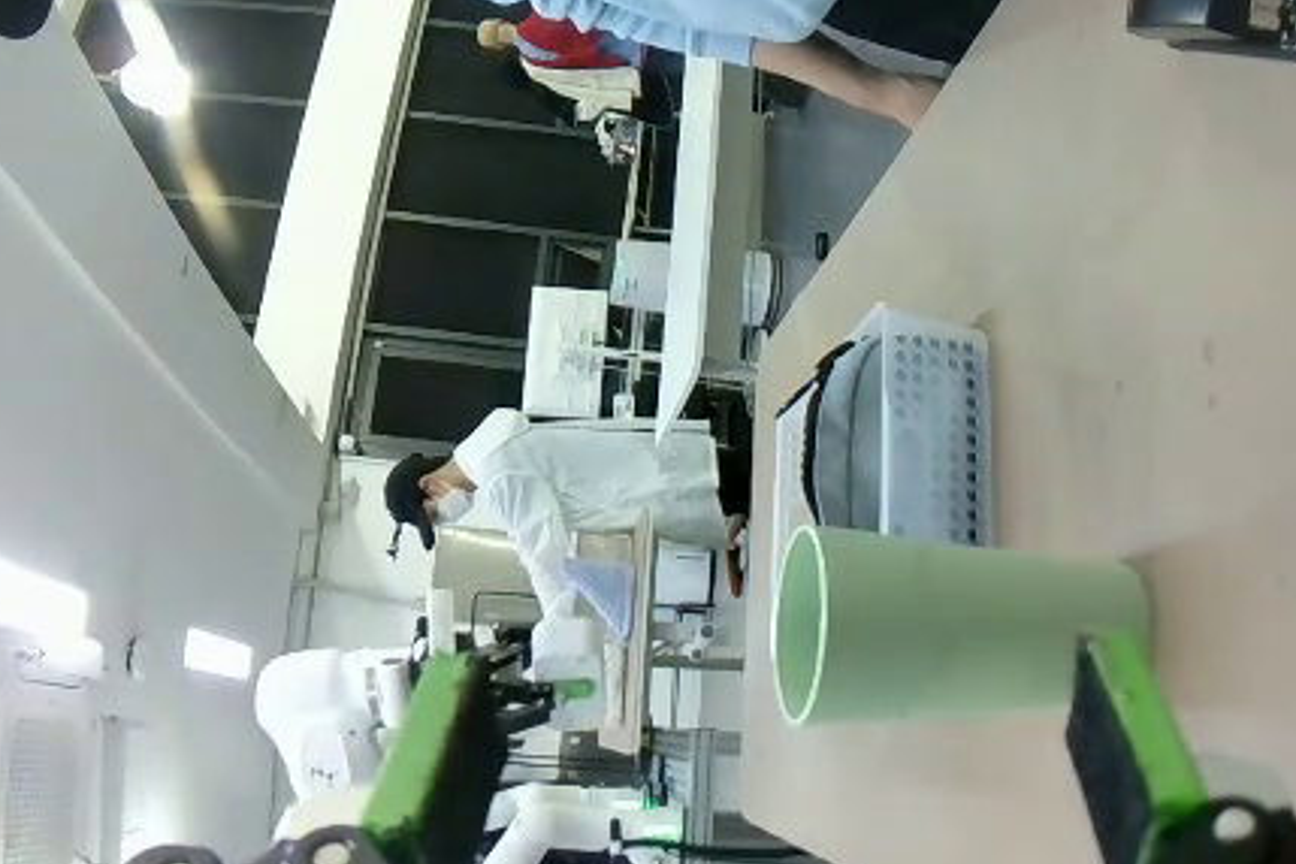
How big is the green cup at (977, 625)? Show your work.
Actual span ≈ 17.1 cm
Endpoints: (774, 625), (1146, 625)
Span in the image = 1146 - 774 = 372 px
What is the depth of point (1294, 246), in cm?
38.4
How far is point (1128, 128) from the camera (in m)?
0.525
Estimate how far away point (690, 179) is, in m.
2.443
